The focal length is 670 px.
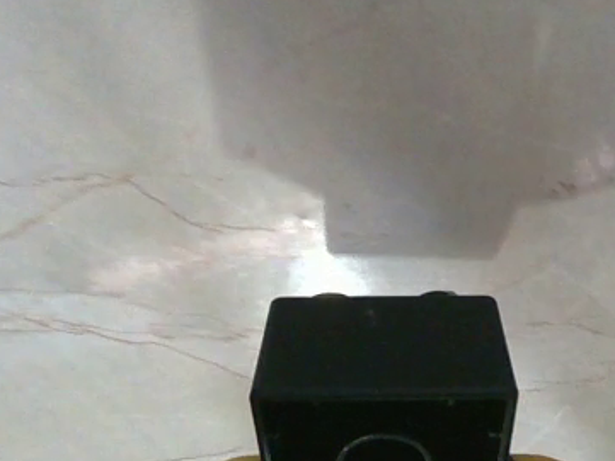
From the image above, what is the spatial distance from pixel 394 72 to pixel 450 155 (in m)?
0.017

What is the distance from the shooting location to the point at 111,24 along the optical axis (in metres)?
0.110

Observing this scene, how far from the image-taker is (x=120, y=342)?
0.143 m

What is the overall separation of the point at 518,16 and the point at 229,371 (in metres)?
0.090

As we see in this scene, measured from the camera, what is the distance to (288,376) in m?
0.081

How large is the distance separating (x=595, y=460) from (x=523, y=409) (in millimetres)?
23

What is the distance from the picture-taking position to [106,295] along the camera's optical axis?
137 mm

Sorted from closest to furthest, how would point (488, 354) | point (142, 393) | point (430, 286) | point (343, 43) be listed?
point (488, 354) → point (343, 43) → point (430, 286) → point (142, 393)

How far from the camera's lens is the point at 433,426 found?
0.261 ft

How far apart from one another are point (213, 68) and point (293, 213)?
29 millimetres

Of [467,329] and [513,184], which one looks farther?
[513,184]

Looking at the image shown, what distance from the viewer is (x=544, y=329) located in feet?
0.420

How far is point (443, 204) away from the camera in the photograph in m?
0.118

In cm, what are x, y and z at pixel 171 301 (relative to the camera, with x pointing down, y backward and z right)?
(1.4, -13.6, -2.7)

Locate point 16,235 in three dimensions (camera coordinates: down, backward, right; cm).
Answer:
(0.1, -13.3, -5.5)

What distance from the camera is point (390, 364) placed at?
0.081 meters

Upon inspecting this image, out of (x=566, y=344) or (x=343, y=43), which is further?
(x=566, y=344)

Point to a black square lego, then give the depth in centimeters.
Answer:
(384, 417), 8.0 centimeters
